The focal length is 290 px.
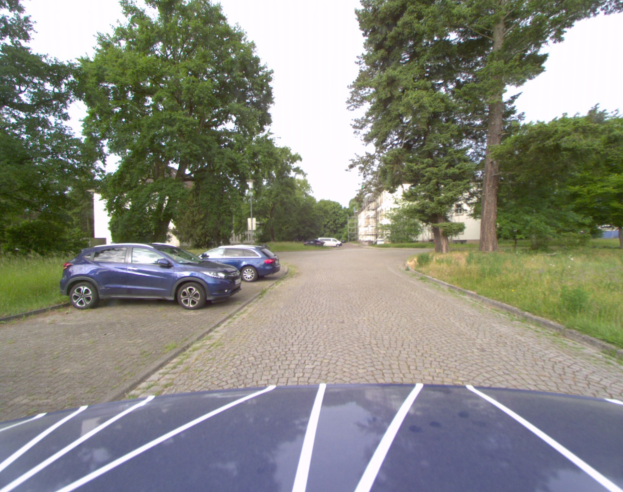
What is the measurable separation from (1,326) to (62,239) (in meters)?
24.4

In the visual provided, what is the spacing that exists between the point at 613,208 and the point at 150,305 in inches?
1197

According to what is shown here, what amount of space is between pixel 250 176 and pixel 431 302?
25713 mm

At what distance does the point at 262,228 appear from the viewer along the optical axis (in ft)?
216

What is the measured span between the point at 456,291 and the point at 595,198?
23299 mm

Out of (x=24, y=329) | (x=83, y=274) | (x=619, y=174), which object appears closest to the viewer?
(x=24, y=329)

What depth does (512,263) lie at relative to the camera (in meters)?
11.2

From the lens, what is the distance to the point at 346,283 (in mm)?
11191

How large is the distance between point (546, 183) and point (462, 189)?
20.7 ft

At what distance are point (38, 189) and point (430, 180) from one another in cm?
2740

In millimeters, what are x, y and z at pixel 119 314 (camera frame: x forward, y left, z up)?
(7228, 4655, -1671)

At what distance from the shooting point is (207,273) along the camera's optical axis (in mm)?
7111

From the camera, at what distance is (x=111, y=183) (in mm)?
28269

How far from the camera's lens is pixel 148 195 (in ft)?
79.4

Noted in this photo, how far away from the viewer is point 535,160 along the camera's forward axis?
46.2ft

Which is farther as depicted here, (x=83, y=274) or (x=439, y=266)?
(x=439, y=266)

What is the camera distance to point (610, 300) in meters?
5.47

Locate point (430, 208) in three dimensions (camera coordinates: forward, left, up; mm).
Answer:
(17742, -7615, 2370)

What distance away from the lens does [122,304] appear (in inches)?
275

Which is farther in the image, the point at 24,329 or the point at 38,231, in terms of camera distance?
the point at 38,231

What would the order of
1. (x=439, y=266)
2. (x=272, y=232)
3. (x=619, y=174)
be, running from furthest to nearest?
(x=272, y=232), (x=619, y=174), (x=439, y=266)

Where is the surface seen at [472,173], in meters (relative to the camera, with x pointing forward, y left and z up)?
(17.98, -10.51, 4.68)

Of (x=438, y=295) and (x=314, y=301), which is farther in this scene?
(x=438, y=295)
